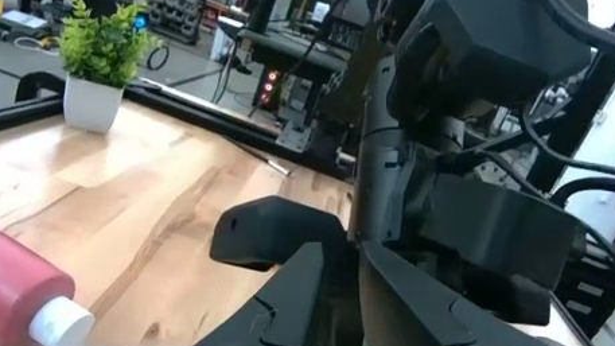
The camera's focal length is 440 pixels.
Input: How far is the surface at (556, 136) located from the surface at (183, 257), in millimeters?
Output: 674mm.
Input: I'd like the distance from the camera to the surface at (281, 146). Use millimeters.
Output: 770mm.
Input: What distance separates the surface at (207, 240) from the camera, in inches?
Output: 17.4in.
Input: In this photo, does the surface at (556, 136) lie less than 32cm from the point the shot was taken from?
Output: Nope.
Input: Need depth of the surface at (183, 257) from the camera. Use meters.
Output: 0.400m.
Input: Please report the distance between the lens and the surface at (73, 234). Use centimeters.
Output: 37.1cm.
